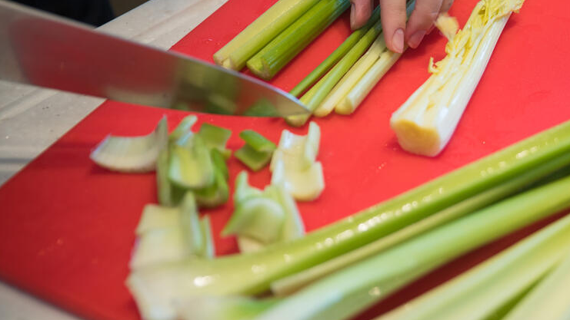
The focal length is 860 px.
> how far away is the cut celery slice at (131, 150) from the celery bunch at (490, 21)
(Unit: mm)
Close to 219 mm.
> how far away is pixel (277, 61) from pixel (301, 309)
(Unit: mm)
Close to 195 mm.
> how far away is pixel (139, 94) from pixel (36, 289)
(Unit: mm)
Close to 107 mm.
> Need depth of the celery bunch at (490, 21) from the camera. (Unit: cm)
Its depth is about 51.6 cm.
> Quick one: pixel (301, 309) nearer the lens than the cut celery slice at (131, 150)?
Yes.
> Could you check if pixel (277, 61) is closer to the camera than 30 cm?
No.
